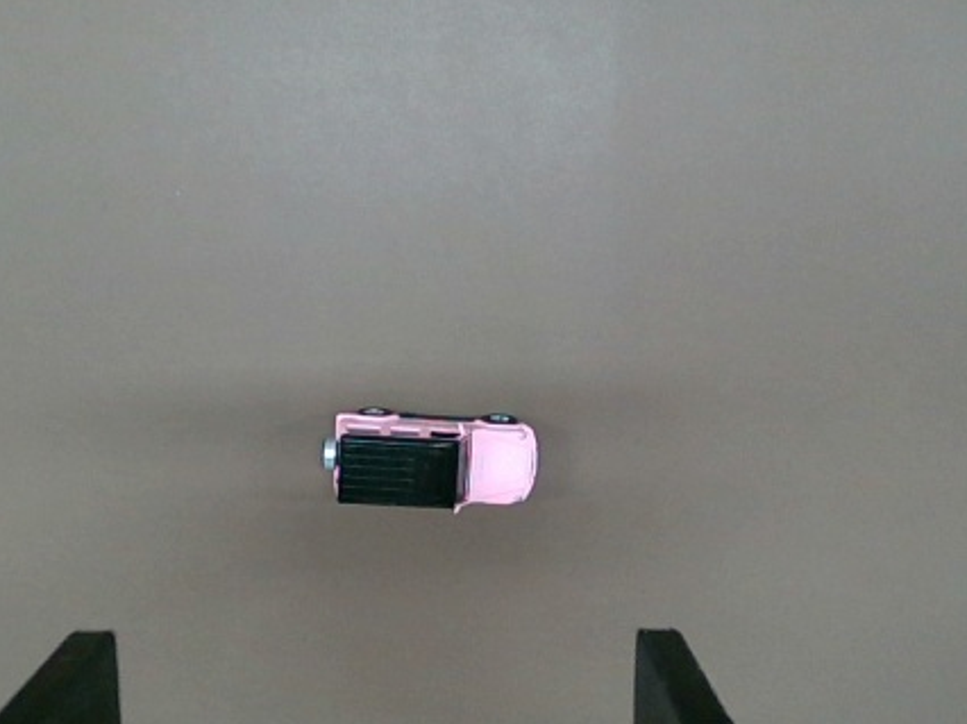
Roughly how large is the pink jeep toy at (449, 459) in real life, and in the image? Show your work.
True size ≈ 12.8 cm
Opposite edges: (323, 453), (533, 464)
Apparent size = √((533 - 323)² + (464 - 453)²) = 210 px
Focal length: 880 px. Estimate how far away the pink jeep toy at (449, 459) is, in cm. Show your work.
Depth = focal length · true size / apparent size = 880 · 12.8 / 210 = 53.6 cm
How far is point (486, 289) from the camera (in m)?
0.558
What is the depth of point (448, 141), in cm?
54.7
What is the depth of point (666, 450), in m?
0.572
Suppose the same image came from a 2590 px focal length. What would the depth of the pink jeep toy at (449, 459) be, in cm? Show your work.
Depth = focal length · true size / apparent size = 2590 · 12.8 / 210 = 157.9 cm
